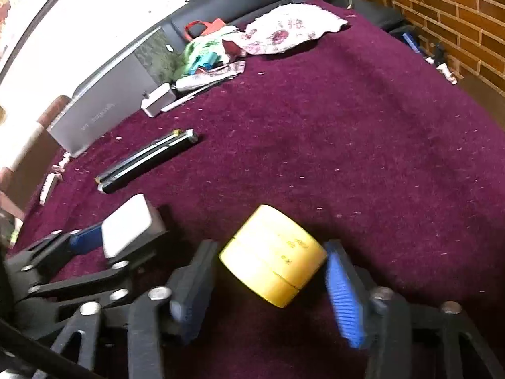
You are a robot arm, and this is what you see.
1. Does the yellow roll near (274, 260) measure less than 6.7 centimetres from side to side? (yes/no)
yes
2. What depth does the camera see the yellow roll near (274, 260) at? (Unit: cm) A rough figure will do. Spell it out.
nine centimetres
